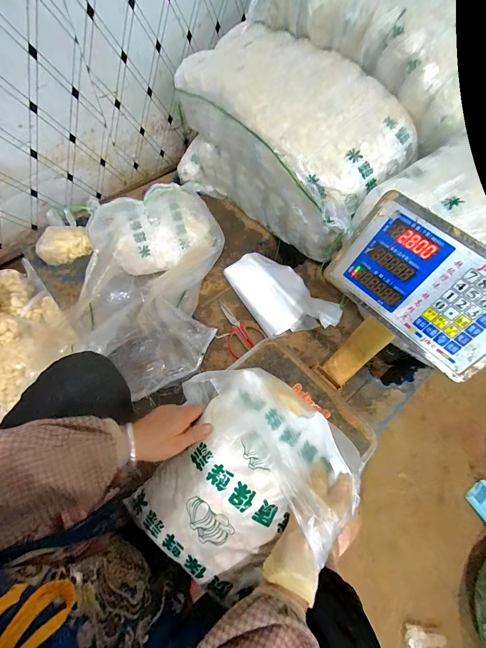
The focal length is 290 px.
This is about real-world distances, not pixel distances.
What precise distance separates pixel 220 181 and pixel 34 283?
666mm

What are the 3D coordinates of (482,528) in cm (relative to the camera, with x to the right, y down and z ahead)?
(57.9, 49.6, 70.0)

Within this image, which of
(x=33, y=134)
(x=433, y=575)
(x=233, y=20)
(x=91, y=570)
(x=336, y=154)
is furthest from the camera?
(x=233, y=20)

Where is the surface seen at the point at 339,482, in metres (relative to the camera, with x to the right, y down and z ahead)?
(0.124, 0.204, 0.371)

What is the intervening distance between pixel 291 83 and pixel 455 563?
1.14m

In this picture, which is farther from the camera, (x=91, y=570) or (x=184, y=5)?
(x=184, y=5)

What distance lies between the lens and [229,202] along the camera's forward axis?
3.117 ft

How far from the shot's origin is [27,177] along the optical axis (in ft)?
2.72

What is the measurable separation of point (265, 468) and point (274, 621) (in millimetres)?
157

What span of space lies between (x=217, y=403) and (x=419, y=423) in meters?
0.64

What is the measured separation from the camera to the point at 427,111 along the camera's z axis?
1.917ft

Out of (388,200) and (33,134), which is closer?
(388,200)

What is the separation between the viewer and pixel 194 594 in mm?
437

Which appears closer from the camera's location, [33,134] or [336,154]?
[336,154]

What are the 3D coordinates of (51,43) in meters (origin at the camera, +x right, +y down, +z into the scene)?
(-0.456, -0.667, 0.687)

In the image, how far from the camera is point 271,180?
712mm

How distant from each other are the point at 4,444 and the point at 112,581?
0.721 feet

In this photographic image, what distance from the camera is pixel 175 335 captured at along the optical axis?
687 millimetres

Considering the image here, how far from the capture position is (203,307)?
768 millimetres

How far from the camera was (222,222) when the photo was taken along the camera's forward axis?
95.4 centimetres

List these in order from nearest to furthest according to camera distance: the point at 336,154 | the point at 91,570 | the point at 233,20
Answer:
1. the point at 91,570
2. the point at 336,154
3. the point at 233,20

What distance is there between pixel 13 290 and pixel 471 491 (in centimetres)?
133.1

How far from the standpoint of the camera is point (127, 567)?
0.38 metres
